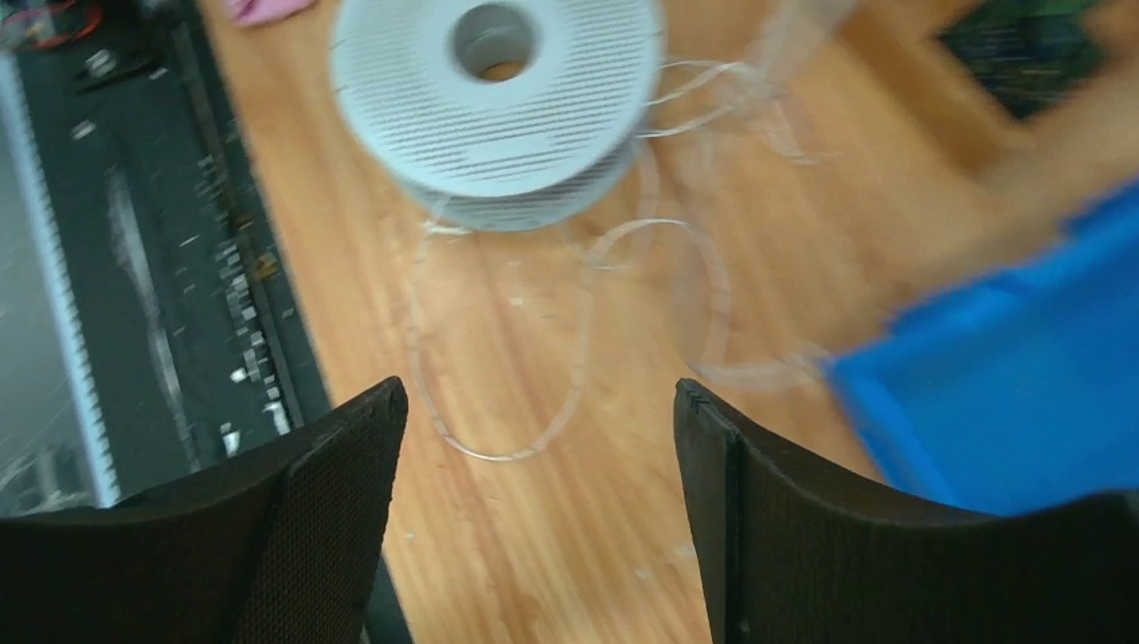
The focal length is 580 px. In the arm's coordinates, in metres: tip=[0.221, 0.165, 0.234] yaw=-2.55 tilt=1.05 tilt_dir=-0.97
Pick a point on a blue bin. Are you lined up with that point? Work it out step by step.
Blue bin: at (1021, 389)
Where the gripper would land if it went straight down: (565, 413)
Gap right in the picture ≈ 0.288 m
Gap up in the picture ≈ 0.015 m
Picture right, in the arm's axes = (cos(yaw), sin(yaw)) = (cos(-2.55), sin(-2.55)) = (-0.830, -0.558)
Picture up, in the arm's axes = (-sin(yaw), cos(yaw)) = (0.558, -0.830)
Move = gap right × picture right + gap up × picture up = 0.288 × (-0.830, -0.558) + 0.015 × (0.558, -0.830) = (-0.231, -0.173) m
Goal = tip + move = (0.221, 0.165) + (-0.231, -0.173) = (-0.010, -0.008) m
Distance to move = √((-0.231)² + (-0.173)²) = 0.289 m
Lined up (within 0.02 m)? 0.289 ≥ 0.02, so no
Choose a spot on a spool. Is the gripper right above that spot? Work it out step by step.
Spool: at (497, 94)
Where the gripper would land if it went straight down: (565, 413)
Gap right in the picture ≈ -0.038 m
Gap up in the picture ≈ 0.185 m
Picture right, in the arm's axes = (cos(yaw), sin(yaw)) = (cos(-2.55), sin(-2.55)) = (-0.830, -0.558)
Picture up, in the arm's axes = (-sin(yaw), cos(yaw)) = (0.558, -0.830)
Move = gap right × picture right + gap up × picture up = -0.038 × (-0.830, -0.558) + 0.185 × (0.558, -0.830) = (0.135, -0.132) m
Goal = tip + move = (0.221, 0.165) + (0.135, -0.132) = (0.356, 0.033) m
Distance to move = √(0.135² + (-0.132)²) = 0.189 m
Lined up (within 0.02 m)? 0.189 ≥ 0.02, so no
